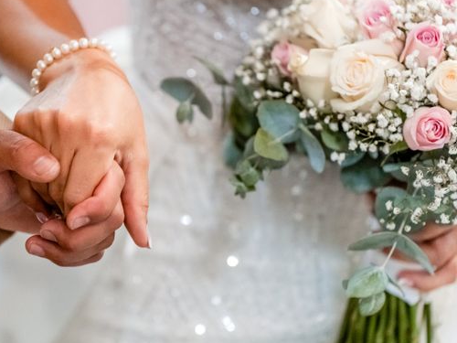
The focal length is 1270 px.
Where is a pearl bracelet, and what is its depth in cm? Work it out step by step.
Location: (62, 54)
Edge pixels: (31, 74), (101, 39)
Span in the image = sqrt((101 - 31)^2 + (74 - 39)^2) = 78 px
Real span: about 6.1 cm
Depth = focal length * real span / span in the image = 1270 * 6.1 / 78 = 99.3 cm
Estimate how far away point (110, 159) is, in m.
0.884
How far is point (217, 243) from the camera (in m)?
1.200
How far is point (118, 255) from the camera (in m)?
1.230
